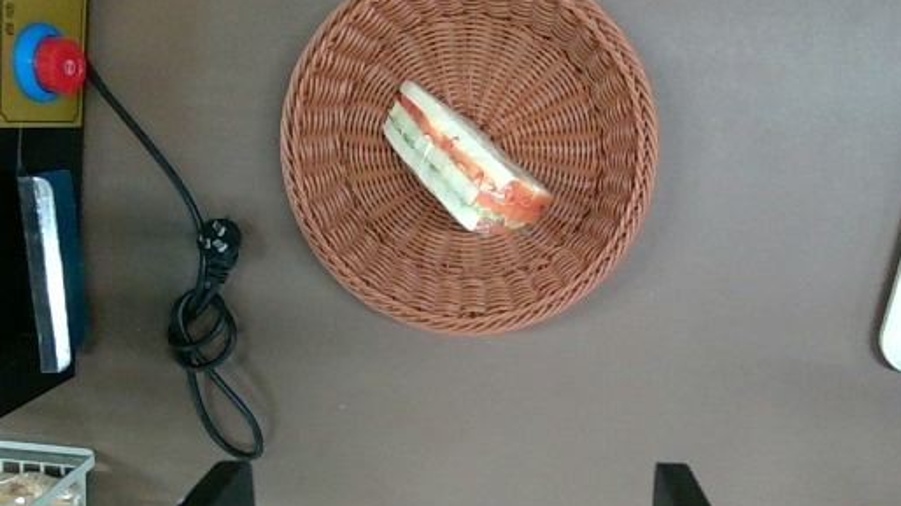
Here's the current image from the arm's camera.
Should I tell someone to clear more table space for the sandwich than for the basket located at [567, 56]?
no

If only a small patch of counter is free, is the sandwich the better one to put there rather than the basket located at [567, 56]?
yes

